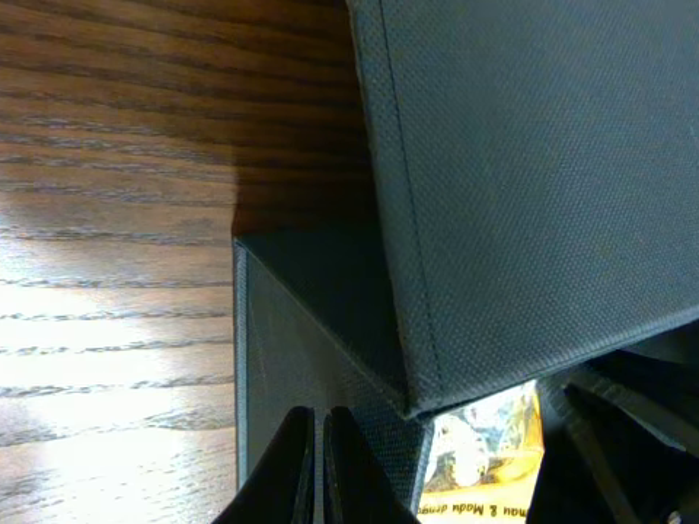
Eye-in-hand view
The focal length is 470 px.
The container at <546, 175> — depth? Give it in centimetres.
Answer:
around 8.3 centimeters
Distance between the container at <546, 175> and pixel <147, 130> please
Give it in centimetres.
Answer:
around 8.8 centimeters
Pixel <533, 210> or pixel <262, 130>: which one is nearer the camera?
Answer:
pixel <533, 210>
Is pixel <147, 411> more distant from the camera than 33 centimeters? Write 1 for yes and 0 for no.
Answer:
0
